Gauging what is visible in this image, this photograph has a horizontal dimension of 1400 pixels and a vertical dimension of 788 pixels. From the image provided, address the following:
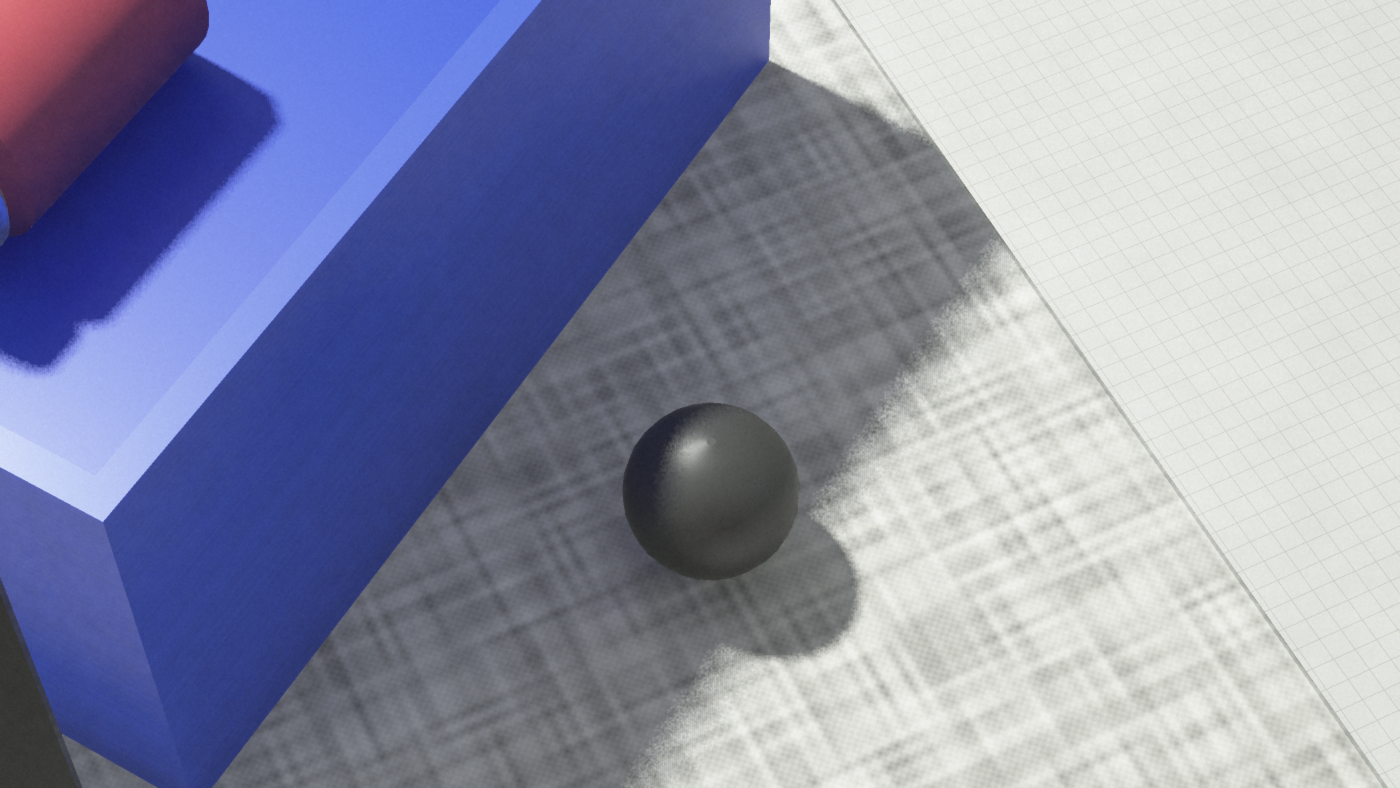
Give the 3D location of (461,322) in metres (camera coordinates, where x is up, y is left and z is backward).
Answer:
(0.016, 0.055, -0.650)

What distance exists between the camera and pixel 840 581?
0.668 m

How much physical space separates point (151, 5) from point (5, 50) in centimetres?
4.3

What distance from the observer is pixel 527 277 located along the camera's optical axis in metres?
0.674

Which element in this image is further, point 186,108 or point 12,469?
point 186,108

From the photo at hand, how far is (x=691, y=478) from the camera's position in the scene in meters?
0.638

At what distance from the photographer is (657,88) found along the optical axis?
0.697 m

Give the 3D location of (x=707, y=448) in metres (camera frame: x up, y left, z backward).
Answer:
(-0.012, -0.002, -0.640)

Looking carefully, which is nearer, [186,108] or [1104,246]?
[186,108]

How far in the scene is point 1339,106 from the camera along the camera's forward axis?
1558 mm

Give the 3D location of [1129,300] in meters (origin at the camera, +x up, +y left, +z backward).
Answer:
(0.049, -0.225, -1.481)

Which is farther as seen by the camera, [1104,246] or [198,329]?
[1104,246]

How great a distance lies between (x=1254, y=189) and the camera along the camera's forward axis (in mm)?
1524

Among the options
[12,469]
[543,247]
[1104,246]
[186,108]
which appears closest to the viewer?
[12,469]

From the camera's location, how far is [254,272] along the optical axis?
0.717 m

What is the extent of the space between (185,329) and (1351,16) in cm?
103.8

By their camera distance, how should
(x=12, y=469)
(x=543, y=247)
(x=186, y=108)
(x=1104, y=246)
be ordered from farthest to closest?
(x=1104, y=246)
(x=186, y=108)
(x=543, y=247)
(x=12, y=469)

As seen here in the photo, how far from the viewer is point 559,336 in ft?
2.327

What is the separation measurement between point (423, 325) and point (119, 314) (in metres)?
0.115

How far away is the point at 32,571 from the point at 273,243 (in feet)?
0.547

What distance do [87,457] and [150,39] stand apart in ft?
0.357

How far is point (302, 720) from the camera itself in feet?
2.121

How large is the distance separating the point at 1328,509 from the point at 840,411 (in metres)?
0.765
